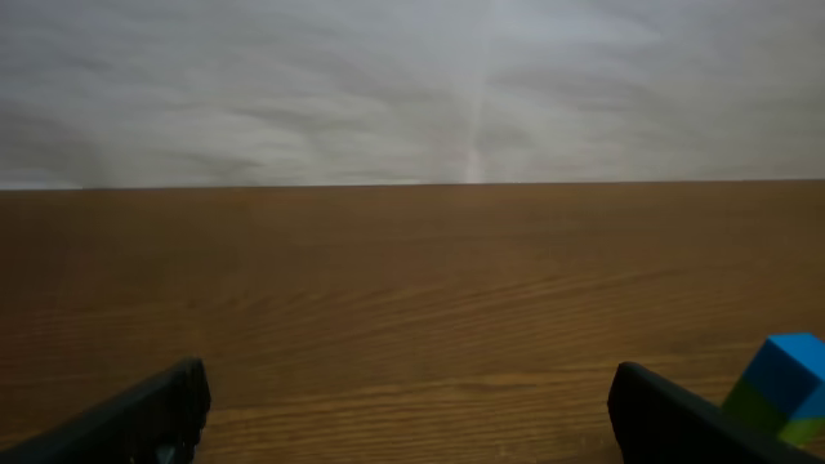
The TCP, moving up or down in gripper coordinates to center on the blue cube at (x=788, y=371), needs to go 5.9cm down.
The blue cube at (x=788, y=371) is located 18.8cm from the end effector's fingertips.
